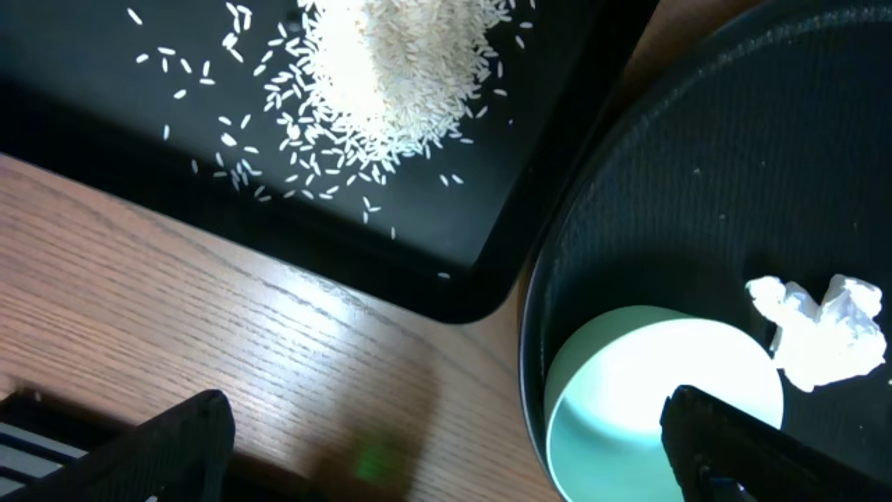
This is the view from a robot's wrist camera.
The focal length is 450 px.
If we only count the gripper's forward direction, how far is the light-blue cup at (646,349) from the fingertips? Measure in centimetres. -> 13.3 cm
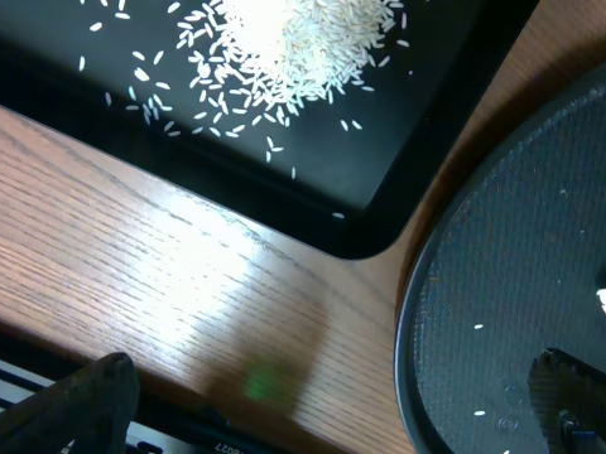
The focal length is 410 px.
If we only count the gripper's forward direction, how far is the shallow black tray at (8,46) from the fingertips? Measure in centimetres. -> 14.1 cm
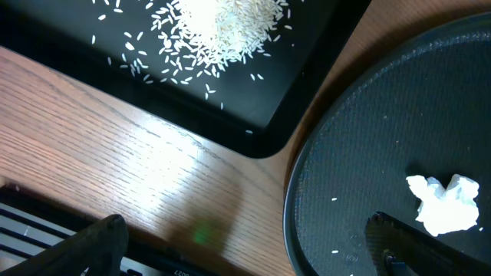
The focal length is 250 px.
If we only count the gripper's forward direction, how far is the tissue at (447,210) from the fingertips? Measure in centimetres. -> 12.1 cm
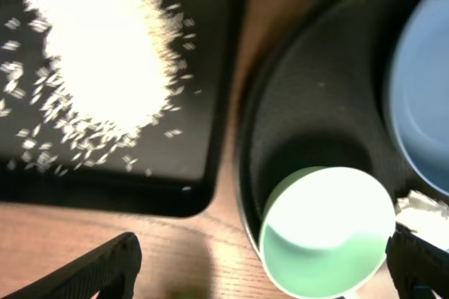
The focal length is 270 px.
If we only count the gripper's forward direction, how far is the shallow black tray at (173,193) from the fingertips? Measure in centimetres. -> 12.4 cm
